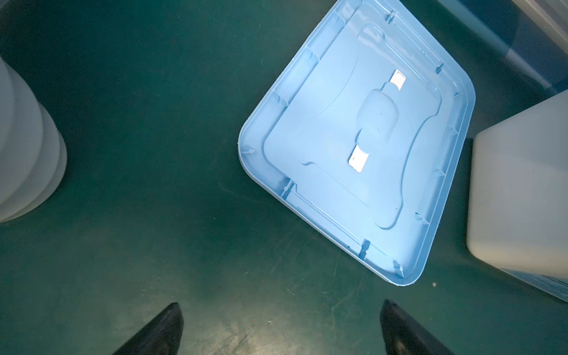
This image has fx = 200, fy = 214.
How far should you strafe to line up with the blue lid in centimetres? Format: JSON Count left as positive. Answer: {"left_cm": -8.8}
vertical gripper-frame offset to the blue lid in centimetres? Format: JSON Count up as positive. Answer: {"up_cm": 3.9}
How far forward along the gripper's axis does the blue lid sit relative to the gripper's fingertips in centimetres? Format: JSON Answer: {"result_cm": 17.3}
